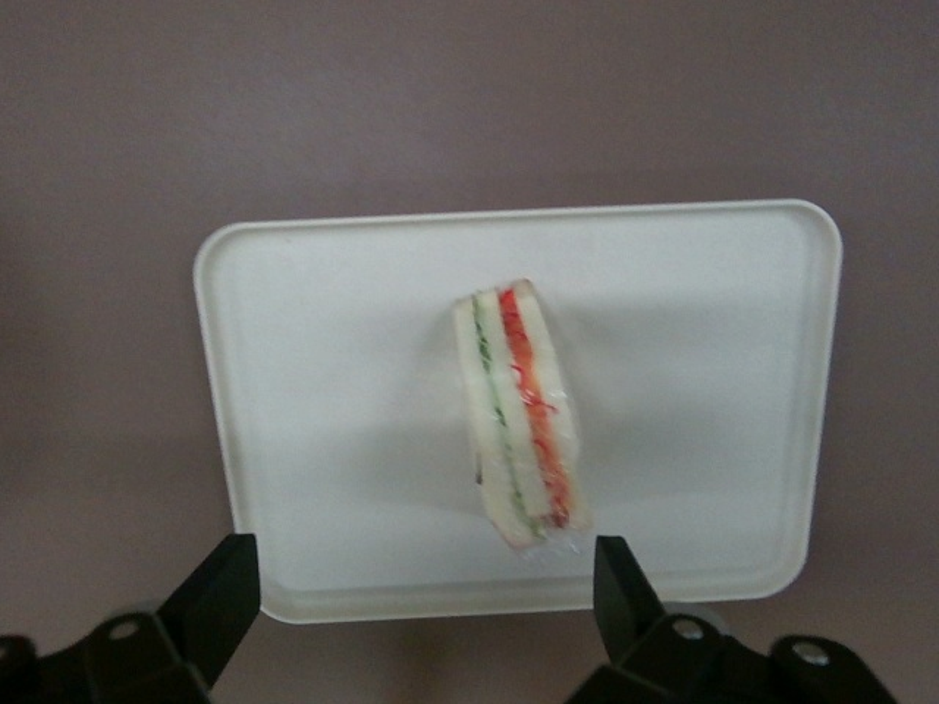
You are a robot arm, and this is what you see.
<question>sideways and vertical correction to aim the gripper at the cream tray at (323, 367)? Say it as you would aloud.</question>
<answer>left by eighty millimetres / up by sixteen millimetres</answer>
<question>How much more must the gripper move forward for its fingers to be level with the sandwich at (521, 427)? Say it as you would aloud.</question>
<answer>one hundred thirty-five millimetres</answer>
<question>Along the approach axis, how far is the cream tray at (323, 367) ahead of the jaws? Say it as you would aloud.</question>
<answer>one hundred ninety-six millimetres</answer>
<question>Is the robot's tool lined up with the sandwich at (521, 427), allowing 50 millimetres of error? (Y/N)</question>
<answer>Y</answer>
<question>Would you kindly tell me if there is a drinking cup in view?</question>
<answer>No, there is no drinking cup in view.</answer>
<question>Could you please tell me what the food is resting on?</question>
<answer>The wrapped sandwich is resting on a white tray.</answer>
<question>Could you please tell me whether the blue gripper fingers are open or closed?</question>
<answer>They're open, but black, not blue.</answer>
